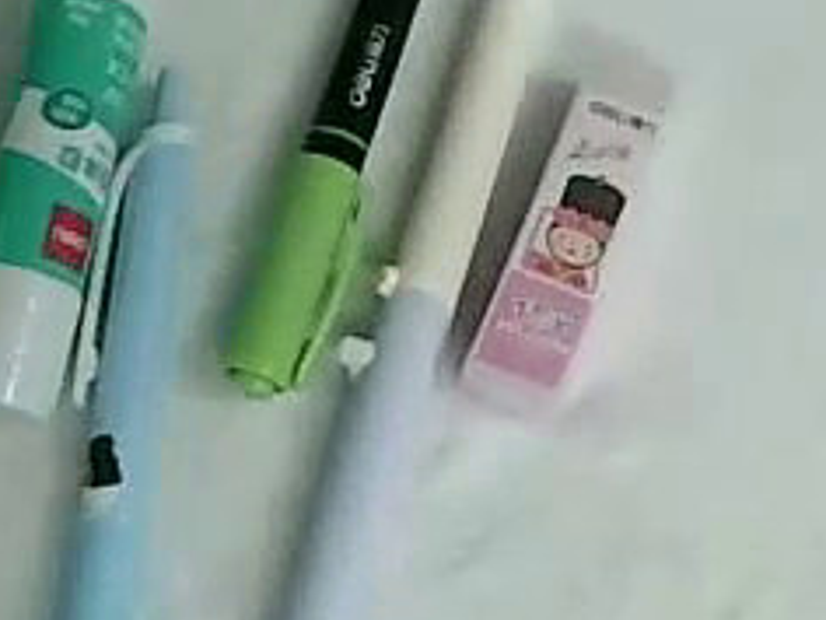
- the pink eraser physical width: 1.7 cm
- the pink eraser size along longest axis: 7.5 cm
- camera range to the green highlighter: 29.2 cm
